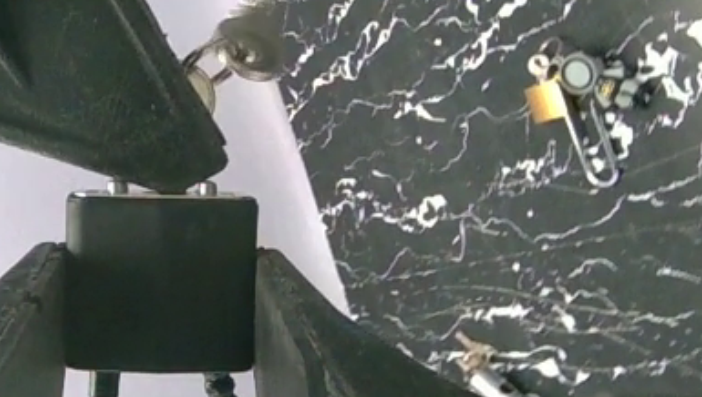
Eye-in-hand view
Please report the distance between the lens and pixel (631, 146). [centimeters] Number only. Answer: 55.5
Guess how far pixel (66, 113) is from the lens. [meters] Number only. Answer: 0.117
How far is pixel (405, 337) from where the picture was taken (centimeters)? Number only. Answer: 79.9
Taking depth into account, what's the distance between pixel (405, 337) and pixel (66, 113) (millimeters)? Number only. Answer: 704
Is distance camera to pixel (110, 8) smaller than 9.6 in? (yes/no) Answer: Yes.
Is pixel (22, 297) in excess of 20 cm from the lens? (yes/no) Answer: No.
